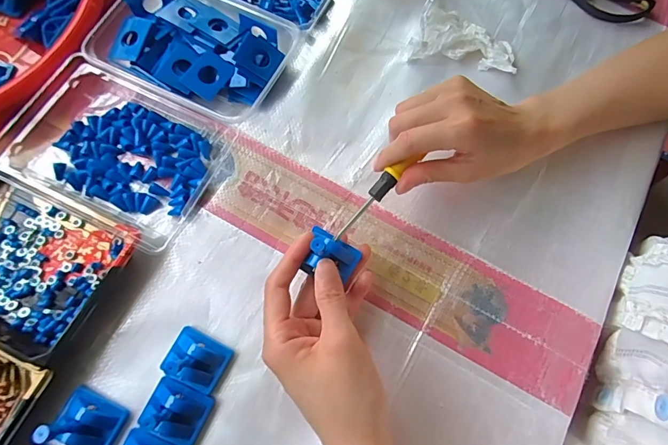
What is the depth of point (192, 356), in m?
0.300
